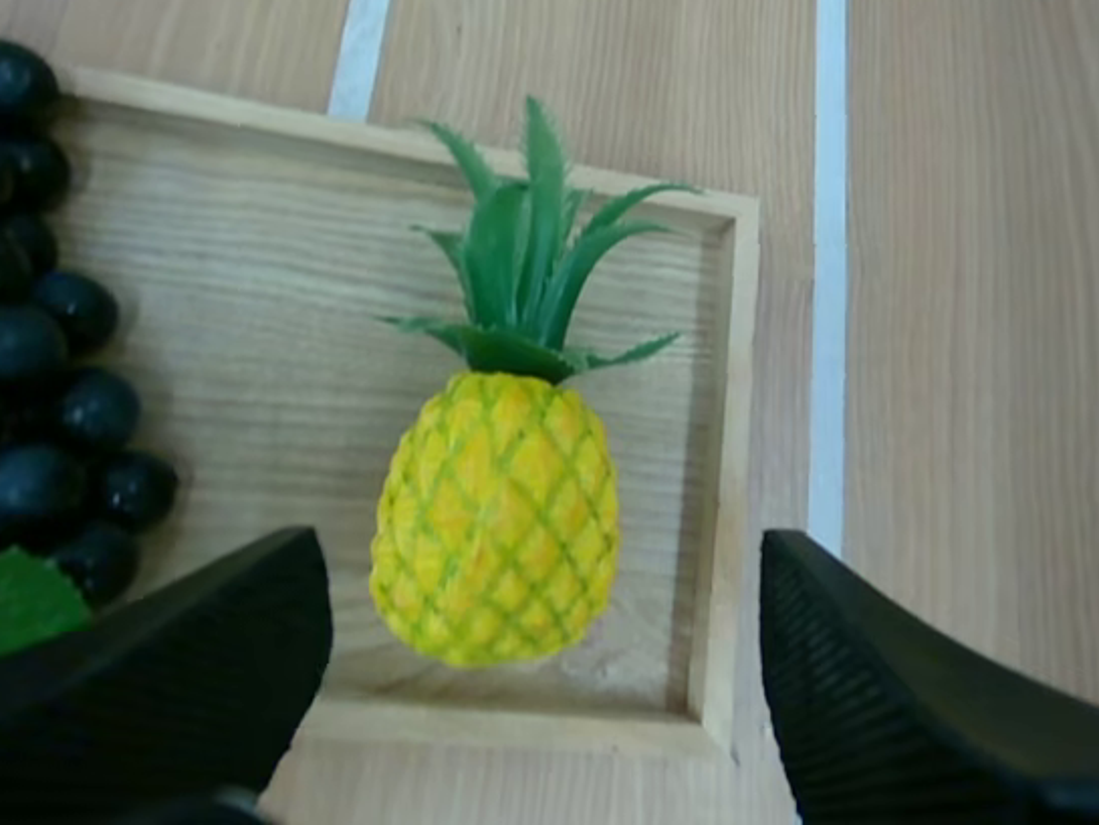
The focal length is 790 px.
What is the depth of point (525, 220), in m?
0.182
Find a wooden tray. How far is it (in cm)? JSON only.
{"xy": [245, 224], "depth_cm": 22.4}
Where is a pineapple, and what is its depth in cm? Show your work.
Pixel: (495, 547)
Opposite edges: (467, 666), (566, 159)
Size in pixels = √((566 − 467)² + (666 − 159)²) = 517 px
Real size ≈ 11.5 cm
Distance from the camera = focal length × real size / size in pixels = 790 × 11.5 / 517 = 17.6 cm
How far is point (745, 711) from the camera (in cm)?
23.1
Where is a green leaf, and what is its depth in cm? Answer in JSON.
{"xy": [33, 604], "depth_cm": 15.8}
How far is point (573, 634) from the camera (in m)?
0.175
